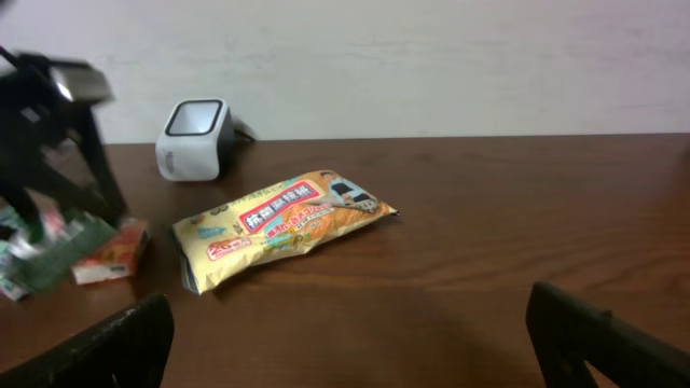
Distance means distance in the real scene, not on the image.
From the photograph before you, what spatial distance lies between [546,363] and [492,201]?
14.59 inches

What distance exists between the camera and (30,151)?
0.195 meters

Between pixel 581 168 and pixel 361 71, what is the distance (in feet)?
1.143

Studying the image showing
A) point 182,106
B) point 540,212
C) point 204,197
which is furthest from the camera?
point 182,106

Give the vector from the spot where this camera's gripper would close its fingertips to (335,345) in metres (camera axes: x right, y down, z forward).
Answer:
(-0.005, 0.084, 0.177)

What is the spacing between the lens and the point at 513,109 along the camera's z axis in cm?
56.4

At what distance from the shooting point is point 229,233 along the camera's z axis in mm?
348

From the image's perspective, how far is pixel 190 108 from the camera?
0.530 metres

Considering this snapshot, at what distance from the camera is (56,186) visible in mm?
205

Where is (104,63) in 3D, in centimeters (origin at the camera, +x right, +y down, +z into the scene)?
(-38.5, -21.0, 56.0)

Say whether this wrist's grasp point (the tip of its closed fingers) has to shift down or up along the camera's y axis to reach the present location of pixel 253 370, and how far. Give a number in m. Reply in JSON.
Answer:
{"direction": "down", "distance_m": 0.097}

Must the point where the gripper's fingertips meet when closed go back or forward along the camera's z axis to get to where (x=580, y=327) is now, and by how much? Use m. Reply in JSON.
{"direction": "back", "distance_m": 0.021}

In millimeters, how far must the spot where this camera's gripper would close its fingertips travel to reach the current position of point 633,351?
62

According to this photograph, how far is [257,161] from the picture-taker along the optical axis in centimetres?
56.1

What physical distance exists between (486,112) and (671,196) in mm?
259

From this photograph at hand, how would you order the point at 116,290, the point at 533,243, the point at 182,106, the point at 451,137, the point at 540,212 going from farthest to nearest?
the point at 451,137
the point at 182,106
the point at 540,212
the point at 533,243
the point at 116,290

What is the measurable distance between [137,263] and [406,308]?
267mm

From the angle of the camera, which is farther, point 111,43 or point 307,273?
point 111,43

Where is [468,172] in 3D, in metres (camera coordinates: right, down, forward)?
(0.178, -0.028, 0.493)

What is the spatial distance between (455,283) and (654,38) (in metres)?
0.491

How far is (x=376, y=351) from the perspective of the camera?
266mm

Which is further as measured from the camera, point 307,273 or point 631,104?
point 631,104

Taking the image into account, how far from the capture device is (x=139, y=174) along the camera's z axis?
1.771 feet

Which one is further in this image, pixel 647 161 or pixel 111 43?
pixel 111 43

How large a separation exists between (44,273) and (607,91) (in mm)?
723

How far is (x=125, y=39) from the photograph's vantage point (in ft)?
1.766

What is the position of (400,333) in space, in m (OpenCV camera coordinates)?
(0.047, 0.113, 0.278)
